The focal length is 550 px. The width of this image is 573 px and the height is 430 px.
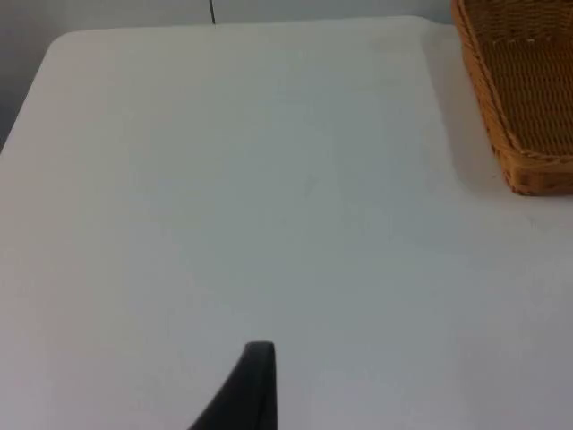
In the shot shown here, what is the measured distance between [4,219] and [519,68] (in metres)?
0.589

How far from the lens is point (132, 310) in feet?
1.520

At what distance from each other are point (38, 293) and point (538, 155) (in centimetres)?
45.0

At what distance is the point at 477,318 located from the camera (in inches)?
17.71

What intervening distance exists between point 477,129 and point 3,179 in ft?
1.650

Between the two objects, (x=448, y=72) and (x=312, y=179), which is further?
(x=448, y=72)

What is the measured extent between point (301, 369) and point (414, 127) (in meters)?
0.312

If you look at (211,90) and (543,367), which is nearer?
(543,367)

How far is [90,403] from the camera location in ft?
1.353

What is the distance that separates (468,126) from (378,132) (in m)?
0.099

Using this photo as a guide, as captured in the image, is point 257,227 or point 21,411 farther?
point 257,227

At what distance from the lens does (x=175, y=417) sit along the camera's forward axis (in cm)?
40.4

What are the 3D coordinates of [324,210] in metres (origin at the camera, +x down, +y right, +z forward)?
(-0.014, 0.034, 0.531)

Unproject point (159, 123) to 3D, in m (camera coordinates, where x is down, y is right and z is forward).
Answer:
(-0.115, -0.147, 0.623)

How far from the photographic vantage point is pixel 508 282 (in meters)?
0.472

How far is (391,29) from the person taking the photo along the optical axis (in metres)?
0.739

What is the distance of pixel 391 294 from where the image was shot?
0.467 meters

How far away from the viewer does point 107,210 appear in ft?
1.764

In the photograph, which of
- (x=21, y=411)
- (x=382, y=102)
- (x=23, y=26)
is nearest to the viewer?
(x=21, y=411)

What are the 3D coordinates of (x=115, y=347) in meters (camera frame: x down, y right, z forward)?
(0.098, -0.140, 0.442)

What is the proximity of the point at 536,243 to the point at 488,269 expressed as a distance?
0.056m

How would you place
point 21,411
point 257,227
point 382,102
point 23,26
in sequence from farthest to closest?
point 23,26 > point 382,102 > point 257,227 > point 21,411

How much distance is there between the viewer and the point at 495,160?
568mm
